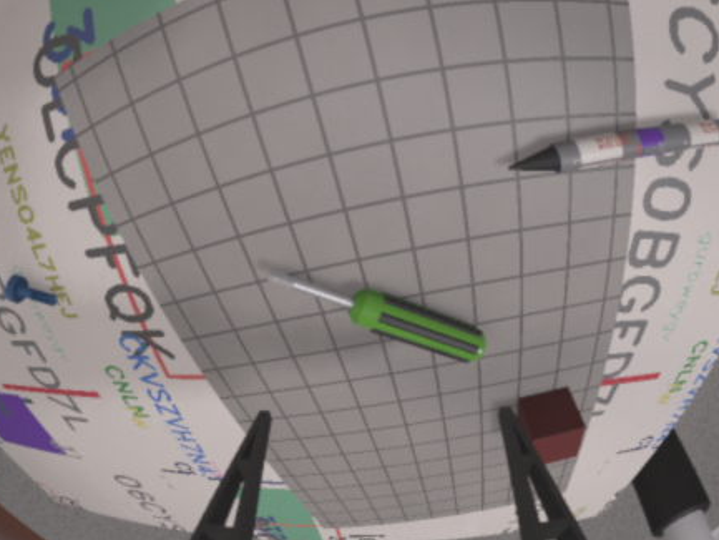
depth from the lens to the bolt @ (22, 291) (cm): 14.8
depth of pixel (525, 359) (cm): 17.3
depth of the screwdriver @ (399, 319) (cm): 14.4
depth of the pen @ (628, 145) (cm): 10.9
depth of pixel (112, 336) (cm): 17.3
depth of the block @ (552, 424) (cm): 16.6
